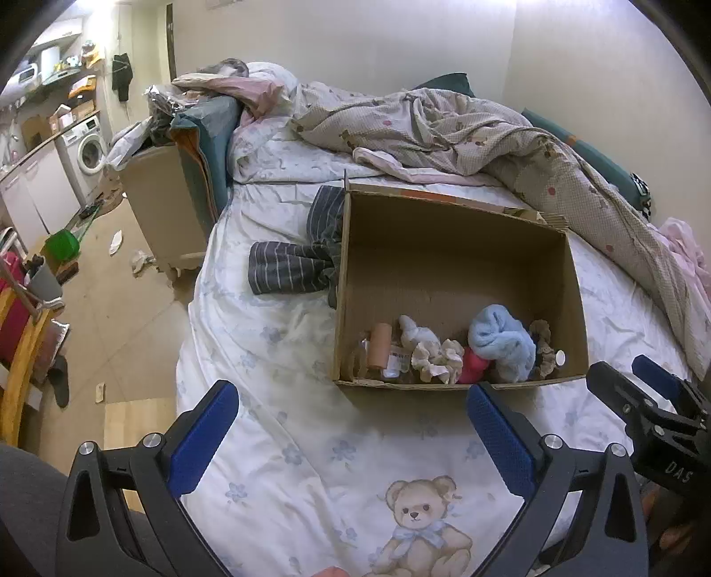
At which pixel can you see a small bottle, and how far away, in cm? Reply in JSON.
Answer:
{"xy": [380, 346], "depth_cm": 29.5}

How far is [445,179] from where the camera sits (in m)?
0.664

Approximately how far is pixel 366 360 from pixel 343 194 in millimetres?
302

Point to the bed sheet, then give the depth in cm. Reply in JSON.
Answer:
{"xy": [289, 448], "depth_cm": 24.1}

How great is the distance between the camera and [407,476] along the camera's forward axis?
0.230 m

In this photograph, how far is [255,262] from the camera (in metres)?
0.379

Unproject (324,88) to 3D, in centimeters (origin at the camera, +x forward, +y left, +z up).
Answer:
(83.6, 11.1, 84.6)

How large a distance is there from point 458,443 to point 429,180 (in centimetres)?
63.8

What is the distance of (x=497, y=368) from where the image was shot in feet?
0.869

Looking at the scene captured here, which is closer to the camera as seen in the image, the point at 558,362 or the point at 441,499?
the point at 441,499

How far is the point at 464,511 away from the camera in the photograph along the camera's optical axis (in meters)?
0.200

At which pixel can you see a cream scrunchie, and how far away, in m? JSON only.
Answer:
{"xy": [438, 360], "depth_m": 0.276}

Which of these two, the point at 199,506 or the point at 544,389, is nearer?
the point at 199,506

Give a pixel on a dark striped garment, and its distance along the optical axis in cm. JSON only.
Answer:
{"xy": [293, 262], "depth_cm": 37.3}

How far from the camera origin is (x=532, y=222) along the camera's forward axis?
0.869 feet

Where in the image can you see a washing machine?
(89, 150)

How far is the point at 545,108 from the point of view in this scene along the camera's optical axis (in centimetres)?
103.7

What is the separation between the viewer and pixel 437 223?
29.6cm

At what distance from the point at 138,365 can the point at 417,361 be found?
99.6cm

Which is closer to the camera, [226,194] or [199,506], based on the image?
[199,506]

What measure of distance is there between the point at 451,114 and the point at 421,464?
0.919m

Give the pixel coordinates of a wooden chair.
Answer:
(17, 355)

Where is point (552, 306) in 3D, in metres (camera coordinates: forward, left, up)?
(0.295, -0.267, -0.005)
